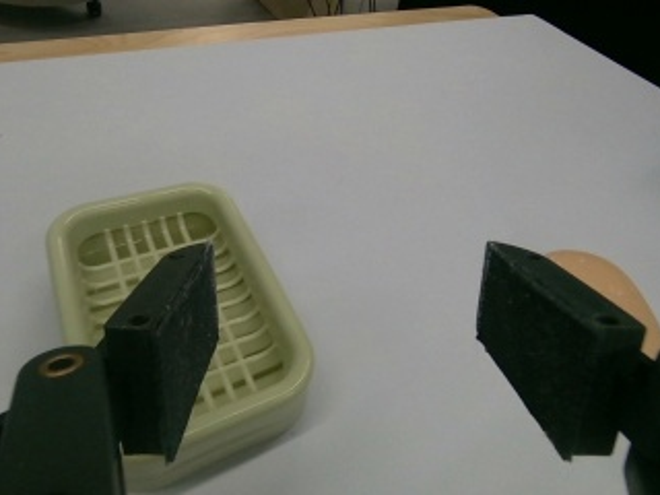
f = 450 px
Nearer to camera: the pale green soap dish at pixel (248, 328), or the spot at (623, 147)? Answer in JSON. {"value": "pale green soap dish at pixel (248, 328)"}
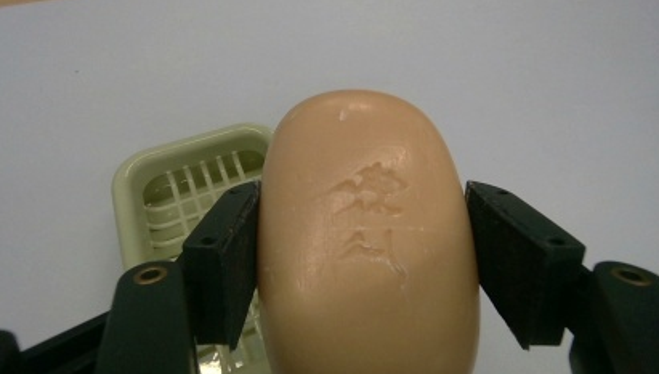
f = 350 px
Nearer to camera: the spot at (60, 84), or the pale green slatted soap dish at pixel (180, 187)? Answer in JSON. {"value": "pale green slatted soap dish at pixel (180, 187)"}
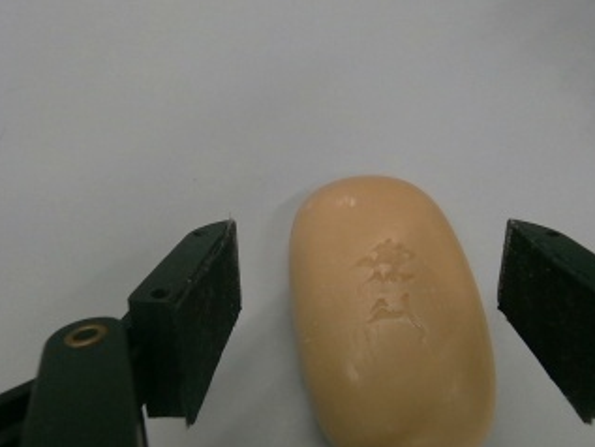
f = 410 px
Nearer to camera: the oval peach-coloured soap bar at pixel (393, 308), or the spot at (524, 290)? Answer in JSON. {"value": "spot at (524, 290)"}
